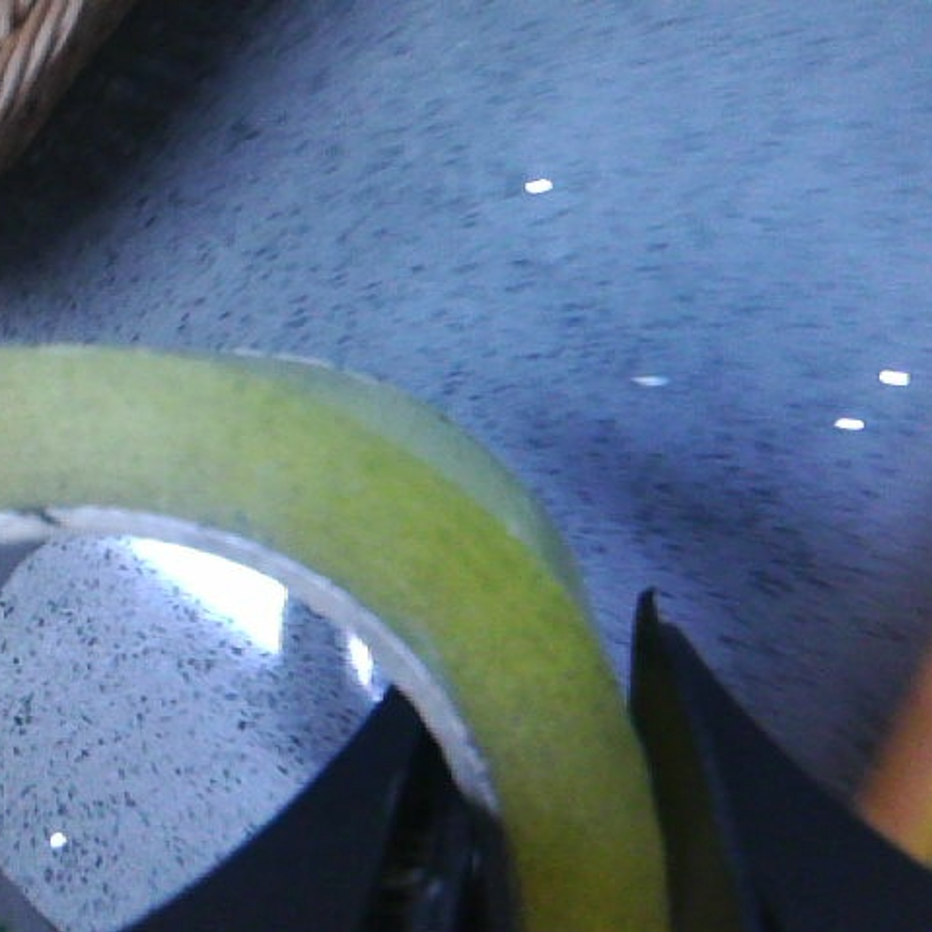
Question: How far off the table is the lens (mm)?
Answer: It's 250 mm up.

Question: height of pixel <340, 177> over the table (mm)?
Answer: It's 0 mm up.

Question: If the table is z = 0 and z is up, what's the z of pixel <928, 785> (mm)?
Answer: Its height is 61 mm.

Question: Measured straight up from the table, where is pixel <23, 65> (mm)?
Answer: It's 63 mm up.

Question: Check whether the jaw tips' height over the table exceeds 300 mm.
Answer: no

